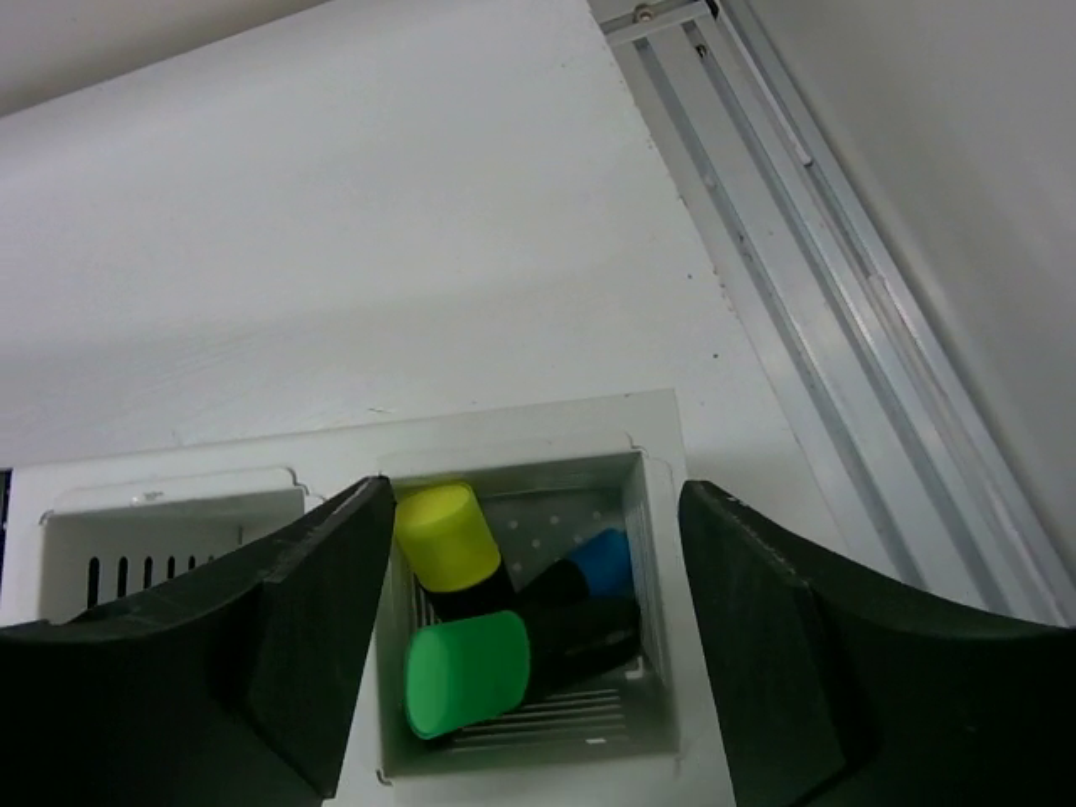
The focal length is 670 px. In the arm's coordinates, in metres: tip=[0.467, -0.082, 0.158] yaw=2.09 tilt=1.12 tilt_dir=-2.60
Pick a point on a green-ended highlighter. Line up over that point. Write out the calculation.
Green-ended highlighter: at (476, 668)
Going straight down, the gripper lands at: (553, 531)
Error right in the image ≈ -0.016 m
Error up in the image ≈ -0.039 m
Image right, in the arm's axes = (cos(yaw), sin(yaw)) = (cos(2.09), sin(2.09)) = (-0.496, 0.868)
Image up, in the arm's axes = (-sin(yaw), cos(yaw)) = (-0.868, -0.496)
Move = error right * image right + error up * image up = -0.016 * (-0.496, 0.868) + (-0.039) * (-0.868, -0.496) = (0.042, 0.005) m
Goal = tip + move = (0.467, -0.082) + (0.042, 0.005) = (0.509, -0.077) m
Length of the move = sqrt(0.042^2 + 0.005^2) = 0.042 m
Lined up already (within 0.02 m)? 0.042 >= 0.02, so no
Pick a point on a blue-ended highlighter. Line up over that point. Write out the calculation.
Blue-ended highlighter: at (596, 570)
Going straight down, the gripper lands at: (553, 531)
Error right in the image ≈ 0.016 m
Error up in the image ≈ -0.016 m
Image right, in the arm's axes = (cos(yaw), sin(yaw)) = (cos(2.09), sin(2.09)) = (-0.496, 0.868)
Image up, in the arm's axes = (-sin(yaw), cos(yaw)) = (-0.868, -0.496)
Move = error right * image right + error up * image up = 0.016 * (-0.496, 0.868) + (-0.016) * (-0.868, -0.496) = (0.006, 0.022) m
Goal = tip + move = (0.467, -0.082) + (0.006, 0.022) = (0.473, -0.060) m
Length of the move = sqrt(0.006^2 + 0.022^2) = 0.023 m
Lined up already (within 0.02 m)? 0.023 >= 0.02, so no
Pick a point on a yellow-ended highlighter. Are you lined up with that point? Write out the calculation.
Yellow-ended highlighter: at (446, 542)
Going straight down, the gripper lands at: (553, 531)
Error right in the image ≈ -0.029 m
Error up in the image ≈ -0.008 m
Image right, in the arm's axes = (cos(yaw), sin(yaw)) = (cos(2.09), sin(2.09)) = (-0.496, 0.868)
Image up, in the arm's axes = (-sin(yaw), cos(yaw)) = (-0.868, -0.496)
Move = error right * image right + error up * image up = -0.029 * (-0.496, 0.868) + (-0.008) * (-0.868, -0.496) = (0.021, -0.021) m
Goal = tip + move = (0.467, -0.082) + (0.021, -0.021) = (0.488, -0.103) m
Length of the move = sqrt(0.021^2 + (-0.021)^2) = 0.030 m
Lined up (within 0.02 m)? 0.030 >= 0.02, so no
